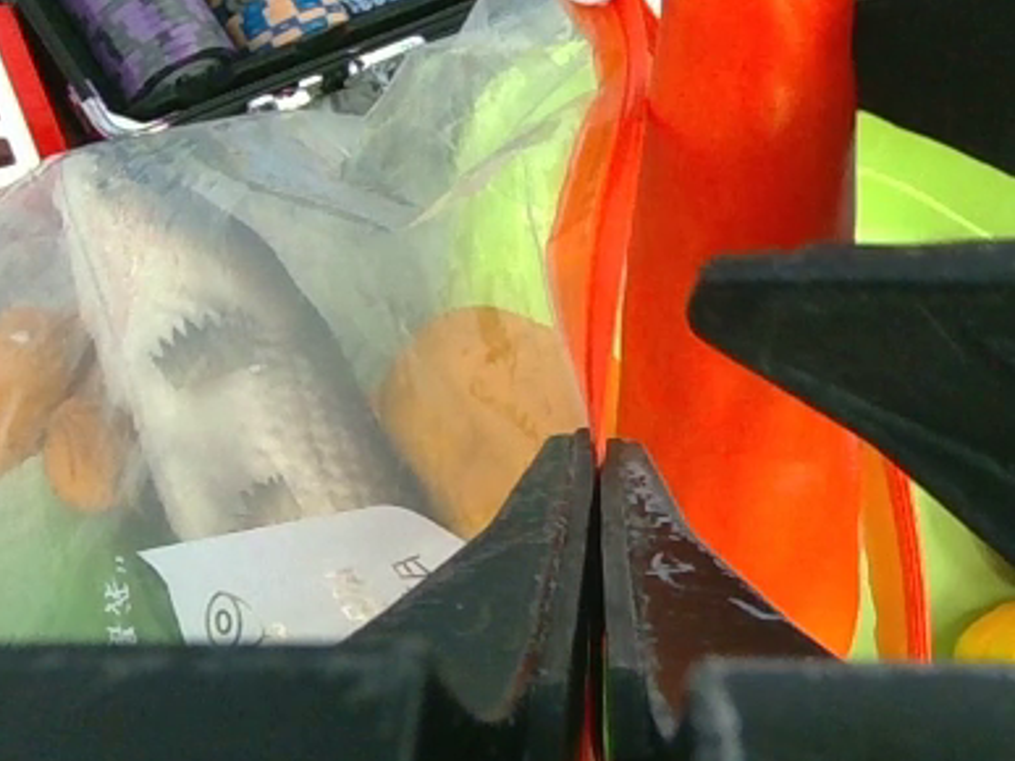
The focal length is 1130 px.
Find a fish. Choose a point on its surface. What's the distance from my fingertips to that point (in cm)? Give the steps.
Where the fingertips would meet: pixel (594, 461), depth ≈ 14.9 cm
Fish: pixel (232, 379), depth ≈ 22.6 cm
Ahead = object depth - fingertip depth = 22.6 - 14.9 = 7.7 cm
Right of the fingertips ≈ -7.4 cm
Down from the fingertips ≈ -0.7 cm
Total distance = √(ahead² + right² + down²) = √(7.7² + (-7.4)² + (-0.7)²) = 10.7 cm
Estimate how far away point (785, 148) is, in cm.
15.1
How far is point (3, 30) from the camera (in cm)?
33.7
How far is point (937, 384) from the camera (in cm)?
13.0
